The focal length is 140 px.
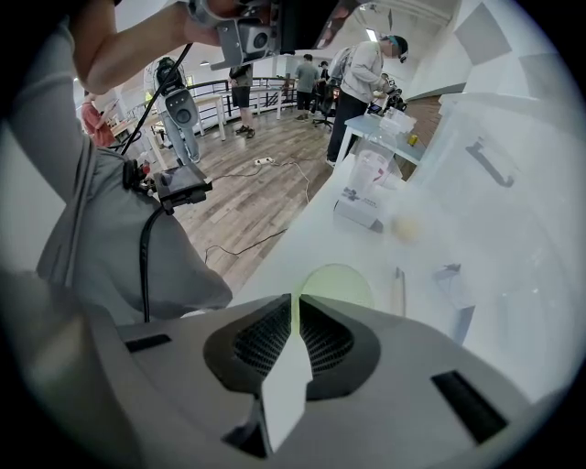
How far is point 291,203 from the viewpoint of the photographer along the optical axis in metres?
1.246

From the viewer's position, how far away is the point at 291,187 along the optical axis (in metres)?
1.368

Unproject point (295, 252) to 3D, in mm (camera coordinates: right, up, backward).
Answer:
(-1, -36, -227)

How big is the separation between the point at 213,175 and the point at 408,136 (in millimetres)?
2080

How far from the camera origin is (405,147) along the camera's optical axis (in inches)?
29.98

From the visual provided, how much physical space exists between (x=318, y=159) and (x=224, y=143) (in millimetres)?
1436

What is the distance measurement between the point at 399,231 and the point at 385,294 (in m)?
0.158

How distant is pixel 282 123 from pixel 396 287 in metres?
3.246

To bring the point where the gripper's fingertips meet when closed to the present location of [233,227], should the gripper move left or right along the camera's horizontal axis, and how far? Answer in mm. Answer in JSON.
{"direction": "left", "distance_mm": 496}

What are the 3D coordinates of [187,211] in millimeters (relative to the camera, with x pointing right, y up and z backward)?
(-1003, 181, -1074)

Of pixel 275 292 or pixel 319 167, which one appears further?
pixel 319 167

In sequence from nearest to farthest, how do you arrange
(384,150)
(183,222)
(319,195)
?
(384,150) → (319,195) → (183,222)

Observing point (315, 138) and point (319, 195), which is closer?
point (319, 195)

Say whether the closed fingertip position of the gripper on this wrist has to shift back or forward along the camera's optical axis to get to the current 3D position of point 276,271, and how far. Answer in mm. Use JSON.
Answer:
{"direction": "forward", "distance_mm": 100}

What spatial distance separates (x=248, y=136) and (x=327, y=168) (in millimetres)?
1365

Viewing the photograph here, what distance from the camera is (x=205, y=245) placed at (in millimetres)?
941

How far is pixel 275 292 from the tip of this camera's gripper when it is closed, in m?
0.092

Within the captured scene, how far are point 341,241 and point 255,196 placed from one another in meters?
1.148

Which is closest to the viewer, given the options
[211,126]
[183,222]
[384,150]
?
[384,150]

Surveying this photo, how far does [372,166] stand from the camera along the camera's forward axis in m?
0.250

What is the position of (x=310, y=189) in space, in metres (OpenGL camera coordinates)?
(0.154, 0.430, -1.387)

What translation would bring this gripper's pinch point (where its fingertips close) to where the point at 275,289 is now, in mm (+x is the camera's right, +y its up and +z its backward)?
(-23, -33, -83)

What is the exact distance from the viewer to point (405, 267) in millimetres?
227

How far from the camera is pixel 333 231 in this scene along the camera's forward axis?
25.8cm

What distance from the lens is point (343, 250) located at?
237mm

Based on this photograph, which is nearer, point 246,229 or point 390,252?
point 390,252

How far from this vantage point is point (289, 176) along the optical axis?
4.785ft
